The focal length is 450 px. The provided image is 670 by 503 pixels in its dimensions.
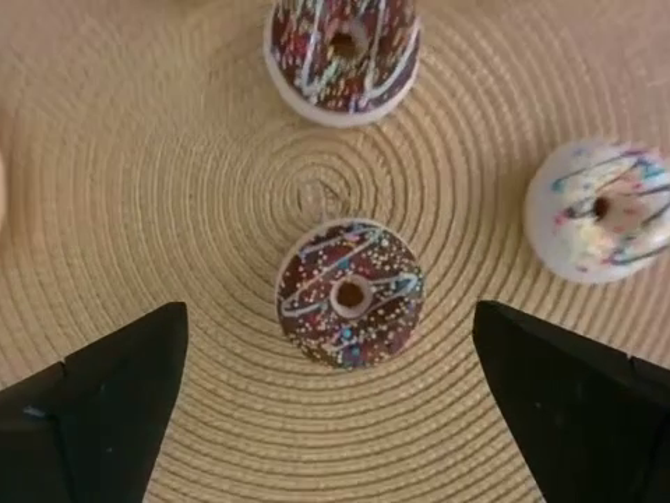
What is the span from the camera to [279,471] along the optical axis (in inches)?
6.40

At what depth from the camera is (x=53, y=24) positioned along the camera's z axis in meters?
0.139

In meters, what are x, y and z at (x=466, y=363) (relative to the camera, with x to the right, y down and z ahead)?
(0.047, 0.041, 0.168)

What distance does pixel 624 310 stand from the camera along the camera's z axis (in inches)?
6.86

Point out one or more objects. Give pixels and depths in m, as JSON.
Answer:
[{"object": "tiny brown sprinkled donut", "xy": [349, 291], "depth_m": 0.148}, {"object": "tiny pale donut", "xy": [600, 207], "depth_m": 0.158}]

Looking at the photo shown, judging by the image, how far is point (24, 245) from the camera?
14.3cm

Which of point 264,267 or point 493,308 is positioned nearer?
point 493,308

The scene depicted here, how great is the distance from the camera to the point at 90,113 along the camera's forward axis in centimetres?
14.3

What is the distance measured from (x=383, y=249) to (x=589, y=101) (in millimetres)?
95

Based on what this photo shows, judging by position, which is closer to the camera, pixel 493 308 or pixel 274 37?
pixel 493 308

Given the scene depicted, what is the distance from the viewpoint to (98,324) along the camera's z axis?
5.86 inches

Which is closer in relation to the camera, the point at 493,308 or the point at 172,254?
the point at 493,308

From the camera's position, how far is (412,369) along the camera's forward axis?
166 millimetres

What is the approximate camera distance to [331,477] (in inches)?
6.51

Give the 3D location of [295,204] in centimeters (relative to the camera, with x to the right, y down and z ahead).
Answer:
(-1.4, -1.6, 15.5)

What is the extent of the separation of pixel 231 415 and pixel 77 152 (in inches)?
4.08

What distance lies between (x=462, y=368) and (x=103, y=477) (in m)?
0.131
